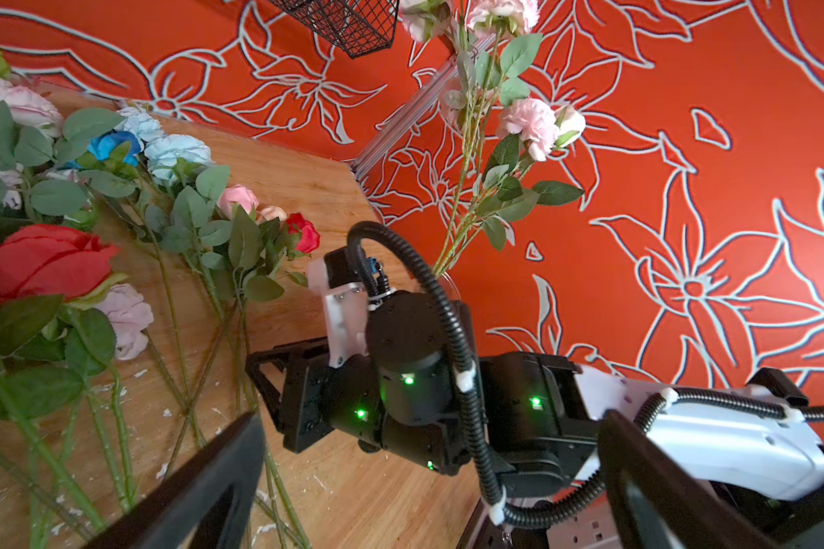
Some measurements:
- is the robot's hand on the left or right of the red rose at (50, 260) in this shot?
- Right.
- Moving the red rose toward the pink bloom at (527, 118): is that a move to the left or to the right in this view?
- Right.
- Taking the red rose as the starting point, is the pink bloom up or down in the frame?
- Up.
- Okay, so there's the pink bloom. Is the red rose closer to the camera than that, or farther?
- Closer.
